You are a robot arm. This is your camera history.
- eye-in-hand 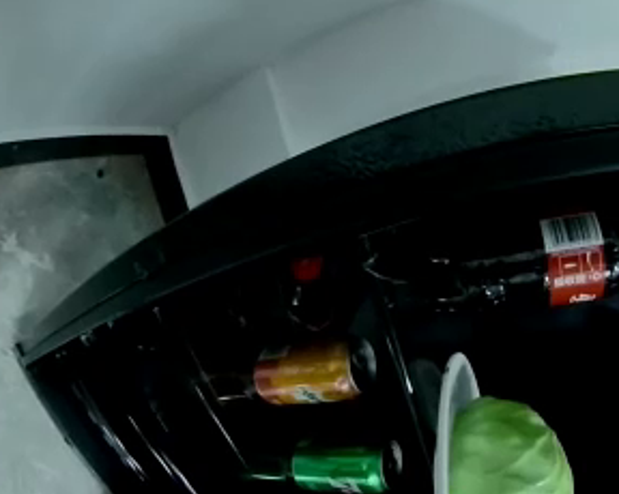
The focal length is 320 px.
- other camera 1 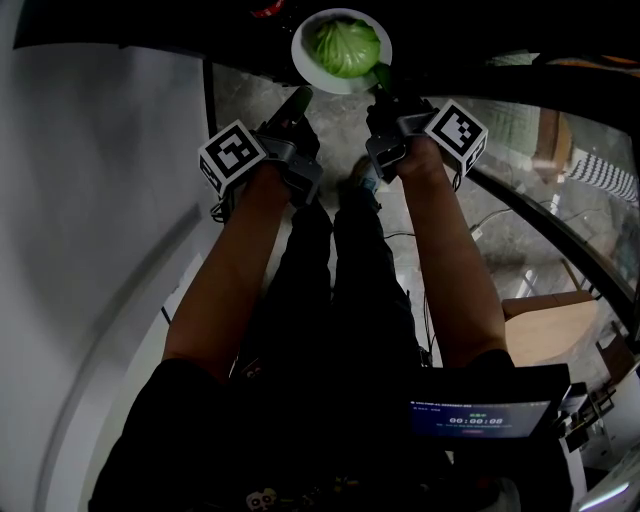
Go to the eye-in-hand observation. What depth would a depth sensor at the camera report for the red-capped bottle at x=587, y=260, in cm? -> 11.1
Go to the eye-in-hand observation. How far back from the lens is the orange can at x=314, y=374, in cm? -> 27.3
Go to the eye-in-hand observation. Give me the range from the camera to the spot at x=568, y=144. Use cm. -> 7.6
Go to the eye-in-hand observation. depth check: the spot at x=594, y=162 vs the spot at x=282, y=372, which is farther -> spot at x=282, y=372
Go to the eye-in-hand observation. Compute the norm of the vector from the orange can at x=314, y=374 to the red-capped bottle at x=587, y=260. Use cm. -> 23.0
